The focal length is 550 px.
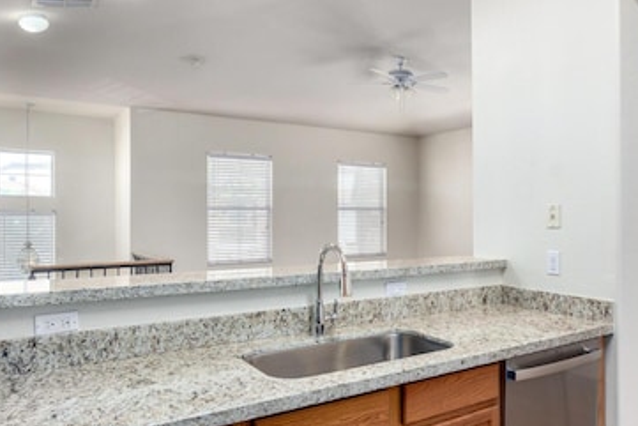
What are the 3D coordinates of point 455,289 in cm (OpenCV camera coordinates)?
(63, 35, 248)

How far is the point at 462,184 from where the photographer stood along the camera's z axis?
8454 millimetres

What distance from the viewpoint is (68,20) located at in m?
4.35

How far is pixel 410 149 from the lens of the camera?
30.9 ft

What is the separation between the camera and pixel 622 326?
2091mm

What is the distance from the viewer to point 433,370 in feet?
5.42

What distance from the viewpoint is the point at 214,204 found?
7800 mm

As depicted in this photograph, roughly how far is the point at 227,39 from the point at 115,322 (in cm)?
338

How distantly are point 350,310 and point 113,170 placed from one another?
6708mm

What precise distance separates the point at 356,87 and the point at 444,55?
1.31 metres

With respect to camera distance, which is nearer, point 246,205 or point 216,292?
point 216,292

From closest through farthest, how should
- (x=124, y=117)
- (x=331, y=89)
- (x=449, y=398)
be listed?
(x=449, y=398)
(x=331, y=89)
(x=124, y=117)

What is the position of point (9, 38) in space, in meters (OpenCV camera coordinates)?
(-2.37, -1.37, 4.79)

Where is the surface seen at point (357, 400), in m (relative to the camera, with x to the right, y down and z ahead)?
(0.12, 0.53, 1.55)

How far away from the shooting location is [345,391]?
1.50 meters

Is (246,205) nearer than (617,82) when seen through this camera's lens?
No

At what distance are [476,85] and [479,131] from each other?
24cm

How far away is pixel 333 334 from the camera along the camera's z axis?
206 centimetres

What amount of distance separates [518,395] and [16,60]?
17.3 ft

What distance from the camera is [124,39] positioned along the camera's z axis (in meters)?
4.75

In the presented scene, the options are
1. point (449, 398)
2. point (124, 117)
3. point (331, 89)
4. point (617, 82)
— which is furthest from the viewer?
point (124, 117)

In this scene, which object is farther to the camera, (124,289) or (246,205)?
(246,205)

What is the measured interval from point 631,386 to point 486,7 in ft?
6.28
